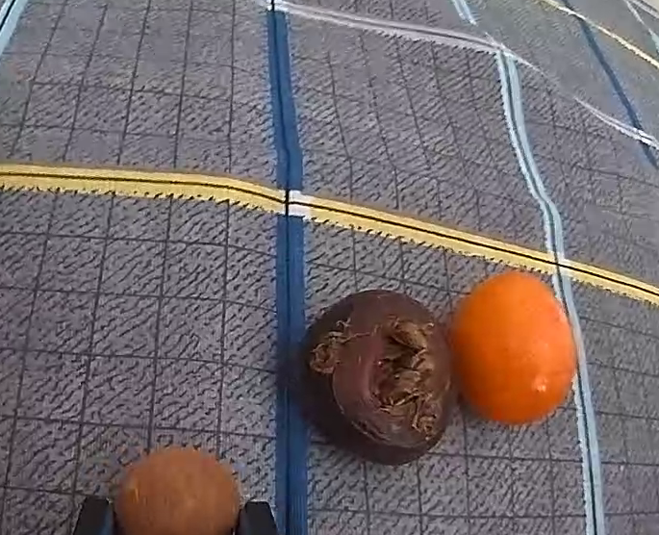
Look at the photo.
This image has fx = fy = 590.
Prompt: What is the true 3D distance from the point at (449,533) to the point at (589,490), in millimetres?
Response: About 58 millimetres, straight-line.

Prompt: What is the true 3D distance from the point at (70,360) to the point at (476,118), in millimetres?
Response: About 183 millimetres, straight-line.

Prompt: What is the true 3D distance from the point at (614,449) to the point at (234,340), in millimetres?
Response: About 134 millimetres, straight-line.

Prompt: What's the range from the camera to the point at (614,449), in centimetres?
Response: I'd estimate 17.9 centimetres.

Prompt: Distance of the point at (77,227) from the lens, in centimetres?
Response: 14.9 centimetres from the camera.

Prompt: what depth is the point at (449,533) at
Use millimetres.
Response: The camera is 143 millimetres from the point at (449,533).

